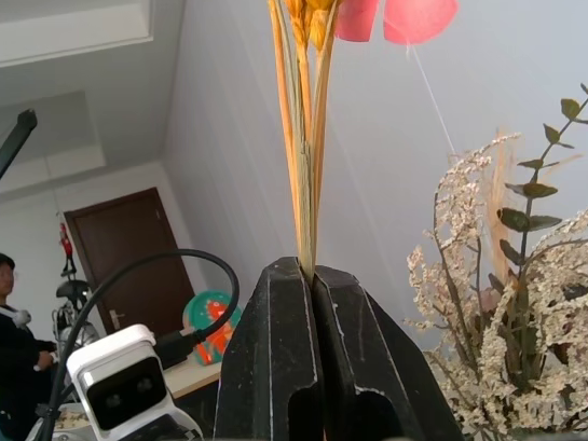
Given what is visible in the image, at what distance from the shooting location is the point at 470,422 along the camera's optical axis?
0.233 meters

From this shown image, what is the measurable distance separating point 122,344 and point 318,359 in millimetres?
190

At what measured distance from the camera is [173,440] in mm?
234

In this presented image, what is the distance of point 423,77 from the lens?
2.707 ft

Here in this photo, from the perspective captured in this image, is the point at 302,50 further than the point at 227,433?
Yes

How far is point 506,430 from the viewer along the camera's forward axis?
211 millimetres

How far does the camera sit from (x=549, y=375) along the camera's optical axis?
0.198m

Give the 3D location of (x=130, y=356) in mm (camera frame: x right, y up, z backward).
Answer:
(-88, -73, -220)

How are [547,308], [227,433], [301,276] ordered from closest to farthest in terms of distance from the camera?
[227,433]
[301,276]
[547,308]

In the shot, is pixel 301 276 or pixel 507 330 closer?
pixel 301 276

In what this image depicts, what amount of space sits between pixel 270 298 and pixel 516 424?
0.648 feet

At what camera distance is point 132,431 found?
0.744 ft

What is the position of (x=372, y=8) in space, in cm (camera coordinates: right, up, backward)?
(1.9, 5.3, -10.8)

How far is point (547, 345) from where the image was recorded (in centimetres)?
19.5

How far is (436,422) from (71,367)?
0.713ft

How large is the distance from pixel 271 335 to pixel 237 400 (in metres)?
0.011

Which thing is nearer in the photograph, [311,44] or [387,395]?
[387,395]

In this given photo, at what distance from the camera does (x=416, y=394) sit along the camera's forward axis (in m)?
0.063

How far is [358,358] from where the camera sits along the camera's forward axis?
65 millimetres

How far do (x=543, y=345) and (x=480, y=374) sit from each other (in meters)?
0.032

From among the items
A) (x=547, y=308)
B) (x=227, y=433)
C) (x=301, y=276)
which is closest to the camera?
(x=227, y=433)

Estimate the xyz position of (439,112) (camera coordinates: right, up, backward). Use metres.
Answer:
(0.248, 0.184, -0.747)
